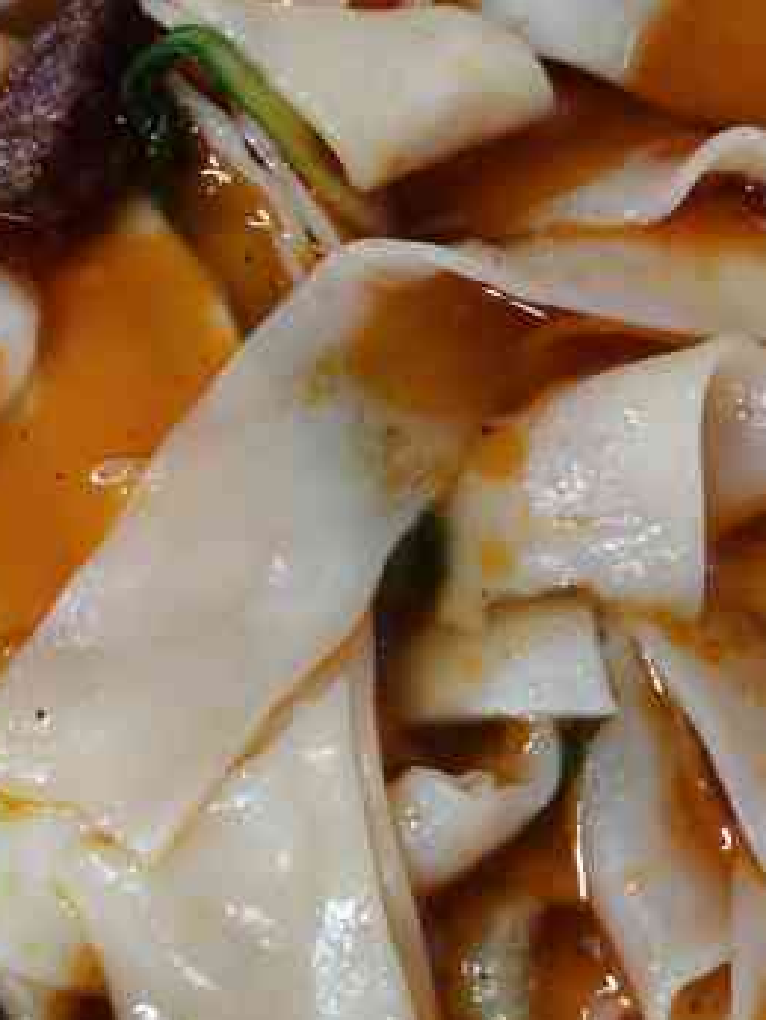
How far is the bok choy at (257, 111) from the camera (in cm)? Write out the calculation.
Opposite edges: (136, 101), (377, 209)
Physical size: about 3.2 cm
Size in pixels = sqrt((377 - 136)^2 + (209 - 101)^2) = 264 px
Focal length: about 1550 px
Distance = focal length * physical size / size in pixels = 1550 * 3.2 / 264 = 18.8 cm
